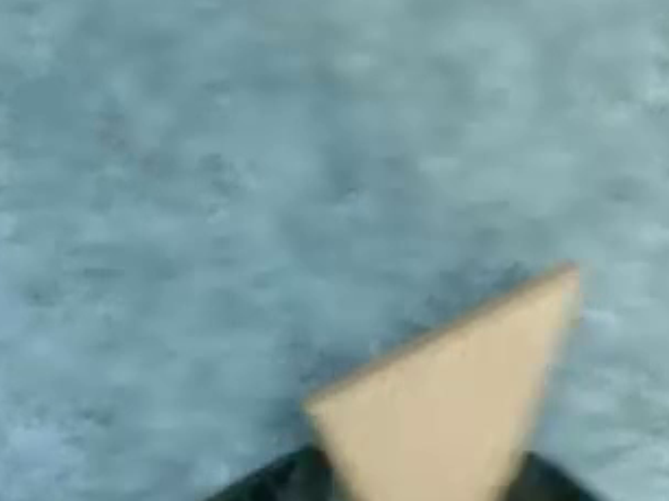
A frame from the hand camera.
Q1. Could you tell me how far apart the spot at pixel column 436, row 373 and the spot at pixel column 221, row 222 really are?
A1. 3.2 centimeters

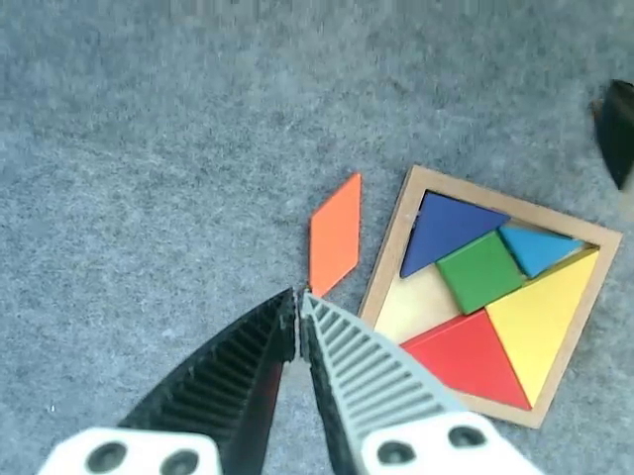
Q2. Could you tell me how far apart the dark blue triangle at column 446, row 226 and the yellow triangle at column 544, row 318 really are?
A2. 7.6 centimeters

